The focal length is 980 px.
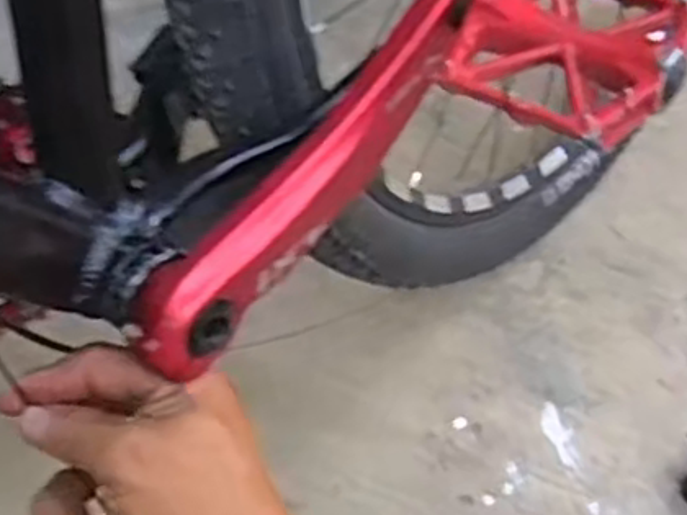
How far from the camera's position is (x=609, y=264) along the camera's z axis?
812 millimetres

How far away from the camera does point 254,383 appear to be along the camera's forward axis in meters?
0.756

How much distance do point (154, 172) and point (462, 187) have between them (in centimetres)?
28.2

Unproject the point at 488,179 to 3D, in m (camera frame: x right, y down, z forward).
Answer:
(0.108, -0.058, 0.725)

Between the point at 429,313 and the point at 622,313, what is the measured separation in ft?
0.517

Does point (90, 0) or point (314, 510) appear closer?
point (90, 0)

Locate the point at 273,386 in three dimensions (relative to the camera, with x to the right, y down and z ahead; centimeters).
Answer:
(-5.3, 10.0, 75.9)

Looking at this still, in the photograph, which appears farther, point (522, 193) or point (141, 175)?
point (522, 193)

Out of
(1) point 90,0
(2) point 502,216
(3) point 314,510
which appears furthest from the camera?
(2) point 502,216

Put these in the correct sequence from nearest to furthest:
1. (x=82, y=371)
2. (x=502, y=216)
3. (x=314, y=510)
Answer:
(x=82, y=371)
(x=314, y=510)
(x=502, y=216)

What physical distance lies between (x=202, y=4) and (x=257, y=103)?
5.3 cm

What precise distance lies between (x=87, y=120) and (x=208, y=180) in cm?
5.9

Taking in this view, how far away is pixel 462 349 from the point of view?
2.518 ft

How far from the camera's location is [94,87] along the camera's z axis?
401 millimetres

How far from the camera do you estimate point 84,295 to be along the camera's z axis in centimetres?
41.6

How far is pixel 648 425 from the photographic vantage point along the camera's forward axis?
0.721 meters

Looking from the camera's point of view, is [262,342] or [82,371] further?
[262,342]

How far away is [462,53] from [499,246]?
36.6 centimetres

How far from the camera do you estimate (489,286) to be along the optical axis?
0.794m

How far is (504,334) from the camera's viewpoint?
0.772 m

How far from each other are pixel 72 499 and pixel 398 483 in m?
0.310

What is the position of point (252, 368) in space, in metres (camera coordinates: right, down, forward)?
(-0.070, 0.087, 0.763)

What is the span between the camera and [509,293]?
793 millimetres
